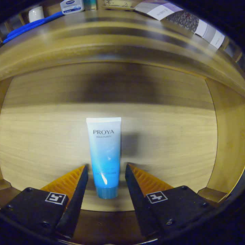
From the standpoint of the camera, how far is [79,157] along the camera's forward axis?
0.137 meters

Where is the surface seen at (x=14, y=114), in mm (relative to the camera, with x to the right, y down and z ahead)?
(-196, -18, 125)

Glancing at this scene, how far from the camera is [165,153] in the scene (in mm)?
150

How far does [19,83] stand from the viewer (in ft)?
0.420

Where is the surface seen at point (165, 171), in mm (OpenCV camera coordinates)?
(72, 88, 149)

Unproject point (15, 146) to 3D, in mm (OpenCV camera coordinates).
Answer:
(-194, 53, 121)

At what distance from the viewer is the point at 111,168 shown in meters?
0.113

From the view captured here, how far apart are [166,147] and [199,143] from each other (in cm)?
7.5

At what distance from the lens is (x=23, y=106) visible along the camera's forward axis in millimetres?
129

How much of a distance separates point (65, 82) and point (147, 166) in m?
0.192

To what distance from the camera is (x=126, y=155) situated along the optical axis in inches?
5.67

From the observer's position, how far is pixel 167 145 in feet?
0.494

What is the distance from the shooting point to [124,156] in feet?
0.472

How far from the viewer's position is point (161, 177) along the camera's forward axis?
14.7 cm
